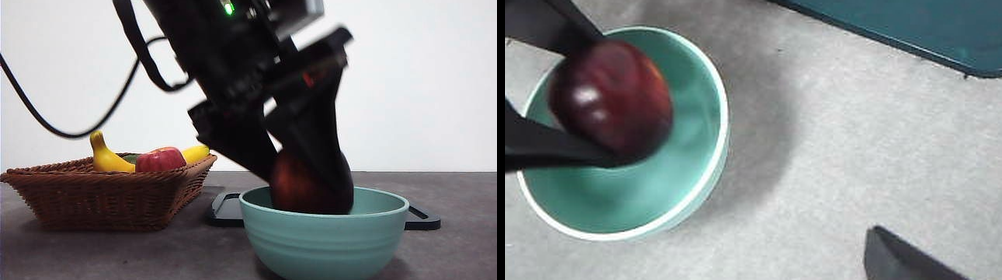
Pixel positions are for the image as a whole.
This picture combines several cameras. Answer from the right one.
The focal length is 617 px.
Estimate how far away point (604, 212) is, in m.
0.344
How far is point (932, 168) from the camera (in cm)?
31.9
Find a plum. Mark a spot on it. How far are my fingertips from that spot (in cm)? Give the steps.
Where the fingertips would meet: at (684, 248), depth ≈ 12.3 cm
Plum: at (616, 98), depth ≈ 28.7 cm
Ahead = object depth - fingertip depth = 28.7 - 12.3 = 16.4 cm
Right of the fingertips ≈ -3.0 cm
Down from the fingertips ≈ -3.0 cm
Straight-line distance = √(ahead² + right² + down²) = √(16.4² + (-3.0)² + (-3.0)²) = 16.9 cm
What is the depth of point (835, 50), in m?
0.363
